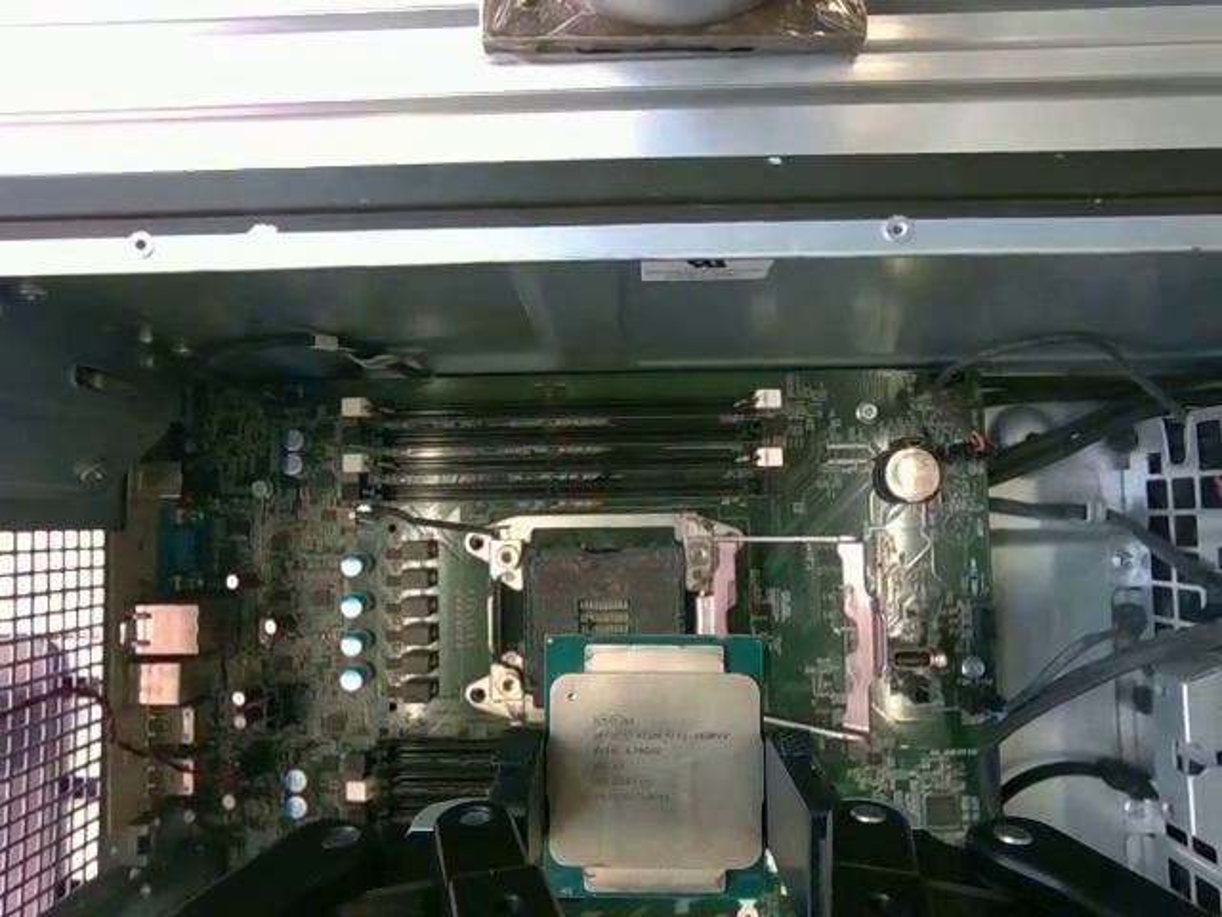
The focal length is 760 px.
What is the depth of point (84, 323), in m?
0.196
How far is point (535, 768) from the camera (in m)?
0.137
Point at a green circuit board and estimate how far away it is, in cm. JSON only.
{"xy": [264, 514], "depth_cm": 28.5}
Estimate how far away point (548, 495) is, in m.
0.282
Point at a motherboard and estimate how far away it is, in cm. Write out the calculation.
Pixel: (379, 545)
Edge pixels: (142, 626), (990, 599)
Size in pixels = sqrt((990 - 142)^2 + (626 - 599)^2) = 848 px
Physical size ≈ 29.9 cm
Distance = focal length * physical size / size in pixels = 760 * 29.9 / 848 = 26.8 cm
